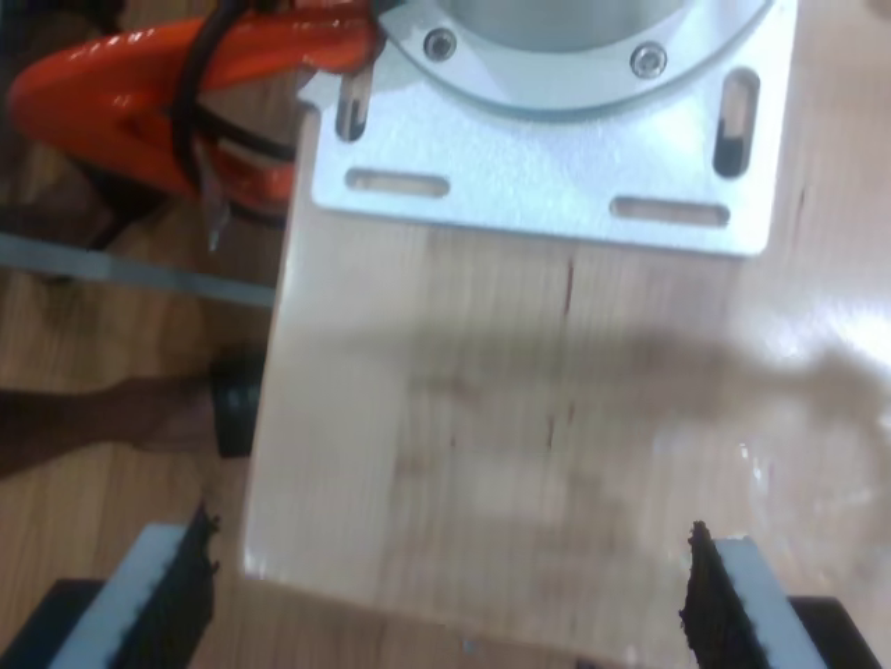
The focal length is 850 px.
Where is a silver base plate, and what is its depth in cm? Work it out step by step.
Location: (437, 159)
Opposite edges: (312, 179), (783, 125)
Size in pixels = √((783 − 312)² + (179 − 125)²) = 474 px
Physical size ≈ 13.0 cm
Distance = focal length × physical size ÷ size in pixels = 850 × 13.0 ÷ 474 = 23.3 cm
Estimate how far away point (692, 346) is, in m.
0.229
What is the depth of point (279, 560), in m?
0.248
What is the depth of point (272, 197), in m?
0.299
